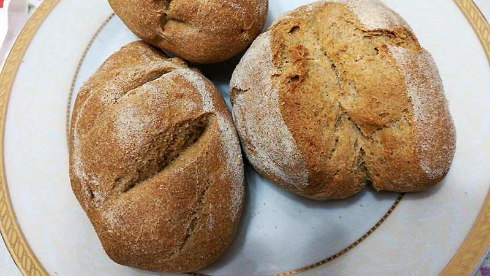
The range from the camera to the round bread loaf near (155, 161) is 29 centimeters.
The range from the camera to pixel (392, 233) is 32 centimeters.
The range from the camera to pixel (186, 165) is 29 centimeters.
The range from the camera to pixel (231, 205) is 30 centimeters.
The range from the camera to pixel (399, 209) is 32 centimeters.
